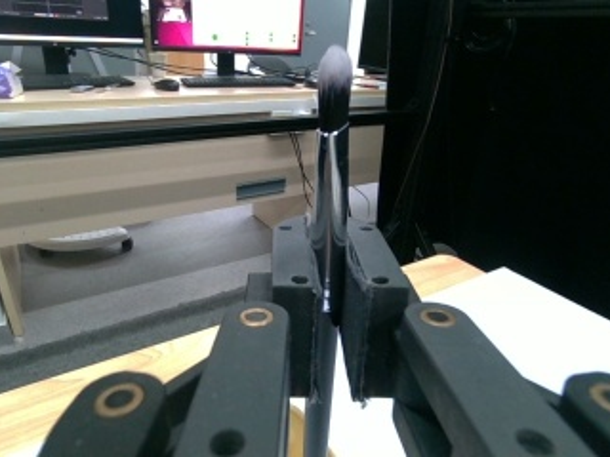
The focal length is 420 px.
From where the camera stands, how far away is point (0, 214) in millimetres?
1166

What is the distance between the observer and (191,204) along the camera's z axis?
150.0 centimetres

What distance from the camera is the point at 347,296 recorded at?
0.295 feet

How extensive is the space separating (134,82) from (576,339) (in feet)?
4.834

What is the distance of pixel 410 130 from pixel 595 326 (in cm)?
107.2

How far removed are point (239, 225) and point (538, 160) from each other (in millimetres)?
1385

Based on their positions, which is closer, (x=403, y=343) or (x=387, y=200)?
(x=403, y=343)

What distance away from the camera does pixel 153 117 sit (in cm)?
122.5

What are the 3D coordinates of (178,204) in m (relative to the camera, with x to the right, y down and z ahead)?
(-0.459, -0.086, 1.472)

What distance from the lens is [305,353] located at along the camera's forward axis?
8.4cm

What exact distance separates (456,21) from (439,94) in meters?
0.219

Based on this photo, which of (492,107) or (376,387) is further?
(492,107)

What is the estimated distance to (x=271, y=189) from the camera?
5.460 feet

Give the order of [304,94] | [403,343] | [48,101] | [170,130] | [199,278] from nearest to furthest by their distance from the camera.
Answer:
1. [403,343]
2. [170,130]
3. [48,101]
4. [304,94]
5. [199,278]

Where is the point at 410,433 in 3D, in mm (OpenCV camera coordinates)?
(18, 35, 71)

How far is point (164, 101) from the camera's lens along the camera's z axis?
1270mm

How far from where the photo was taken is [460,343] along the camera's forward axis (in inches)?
2.65

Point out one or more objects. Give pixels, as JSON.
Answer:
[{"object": "brush", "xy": [328, 200]}]
